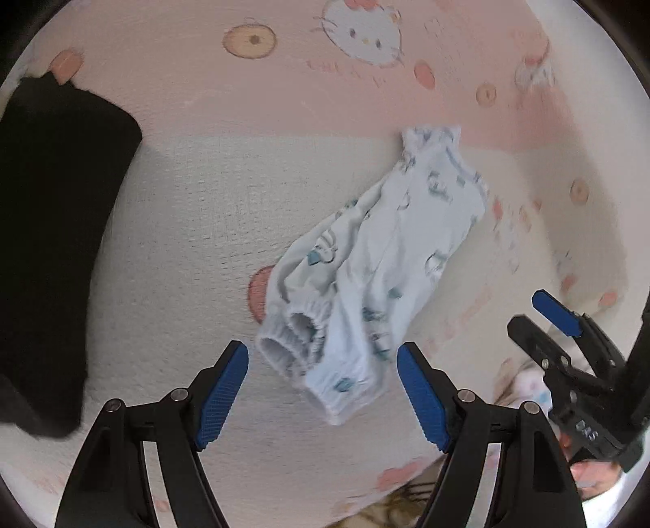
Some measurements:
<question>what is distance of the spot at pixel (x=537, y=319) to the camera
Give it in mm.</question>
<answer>299mm</answer>
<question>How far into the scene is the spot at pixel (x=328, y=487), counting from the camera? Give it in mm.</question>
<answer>138mm</answer>
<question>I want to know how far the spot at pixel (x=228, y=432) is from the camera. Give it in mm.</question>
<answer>126mm</answer>
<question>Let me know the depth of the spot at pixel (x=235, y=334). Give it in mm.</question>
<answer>139mm</answer>
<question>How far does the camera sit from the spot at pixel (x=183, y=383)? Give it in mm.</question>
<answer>121mm</answer>
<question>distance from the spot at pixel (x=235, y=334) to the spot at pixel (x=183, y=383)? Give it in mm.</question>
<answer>46mm</answer>
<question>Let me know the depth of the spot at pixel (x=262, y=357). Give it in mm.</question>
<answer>142mm</answer>
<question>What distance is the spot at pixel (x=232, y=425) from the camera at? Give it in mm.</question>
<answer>128mm</answer>
